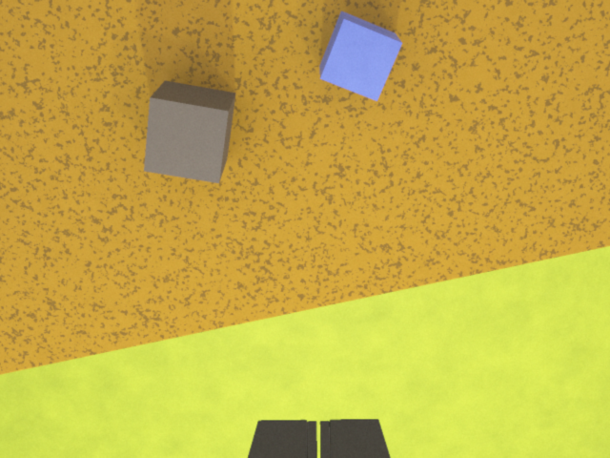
Operator: How far back from the lens is the block at pixel (359, 55) in m? A rough figure will do. Answer in a sentence.
Robot: The depth of the block at pixel (359, 55) is 0.4 metres.
Operator: How distant is the spot at pixel (223, 355) from the block at pixel (359, 55) in m? A rough figure will do. Reply in plain English.
Robot: Straight-line distance, the block at pixel (359, 55) to the spot at pixel (223, 355): 0.9 metres.
Operator: Give me the range from the camera to the spot at pixel (123, 372). Measure in m. A rough figure will do. Answer in a sentence.
Robot: The estimated depth of the spot at pixel (123, 372) from the camera is 1.3 metres.
